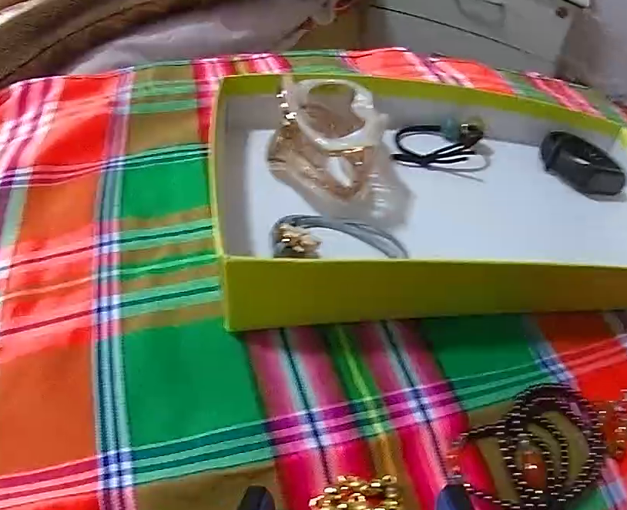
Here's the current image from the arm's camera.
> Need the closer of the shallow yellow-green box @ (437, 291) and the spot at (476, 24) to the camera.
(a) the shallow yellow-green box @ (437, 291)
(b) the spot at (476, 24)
(a)
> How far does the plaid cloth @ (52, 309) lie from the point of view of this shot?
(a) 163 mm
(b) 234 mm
(a)
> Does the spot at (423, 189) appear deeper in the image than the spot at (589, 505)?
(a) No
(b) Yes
(b)
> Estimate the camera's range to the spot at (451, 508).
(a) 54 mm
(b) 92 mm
(b)
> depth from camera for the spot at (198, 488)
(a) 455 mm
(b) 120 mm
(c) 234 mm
(b)
